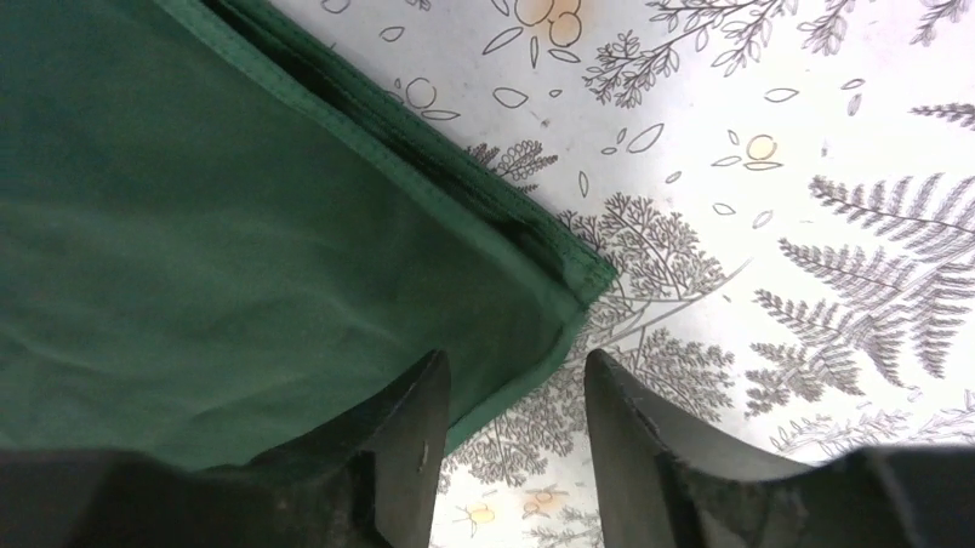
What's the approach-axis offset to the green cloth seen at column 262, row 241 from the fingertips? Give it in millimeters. 36 millimeters
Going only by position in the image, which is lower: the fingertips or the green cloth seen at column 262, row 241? the fingertips
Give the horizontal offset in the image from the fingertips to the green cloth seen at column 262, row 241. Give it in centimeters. left by 8.0 centimeters
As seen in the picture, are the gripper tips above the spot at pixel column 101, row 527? yes
